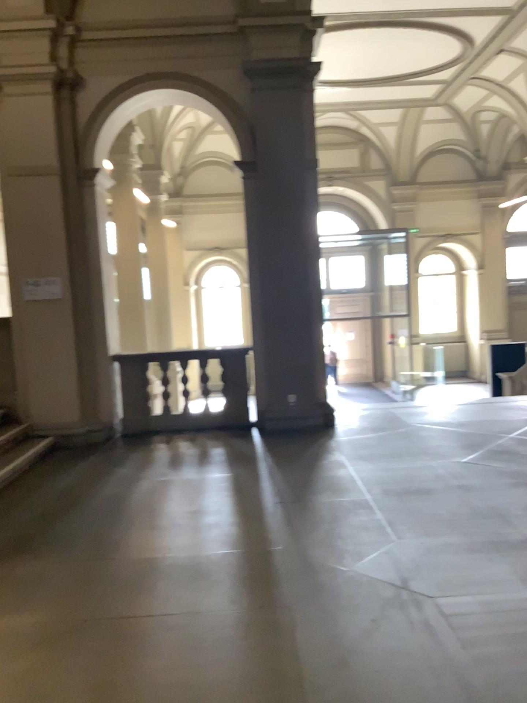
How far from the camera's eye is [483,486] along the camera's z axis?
454 centimetres

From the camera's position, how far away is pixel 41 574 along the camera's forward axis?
349 centimetres

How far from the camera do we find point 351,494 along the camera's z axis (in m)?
4.57

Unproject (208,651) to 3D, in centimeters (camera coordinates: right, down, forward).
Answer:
(-24, 138, 264)

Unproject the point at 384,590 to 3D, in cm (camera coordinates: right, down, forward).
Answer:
(64, 129, 308)

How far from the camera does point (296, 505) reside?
4.41 metres

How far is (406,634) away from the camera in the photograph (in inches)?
106

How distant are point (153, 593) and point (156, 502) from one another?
1466mm

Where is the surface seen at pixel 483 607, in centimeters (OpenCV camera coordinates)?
(108, 129, 288)

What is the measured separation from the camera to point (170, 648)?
268 cm

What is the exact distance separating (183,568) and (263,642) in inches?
36.1

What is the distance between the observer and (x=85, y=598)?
3170 mm

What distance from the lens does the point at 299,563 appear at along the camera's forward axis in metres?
3.46

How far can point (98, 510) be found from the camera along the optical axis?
177 inches
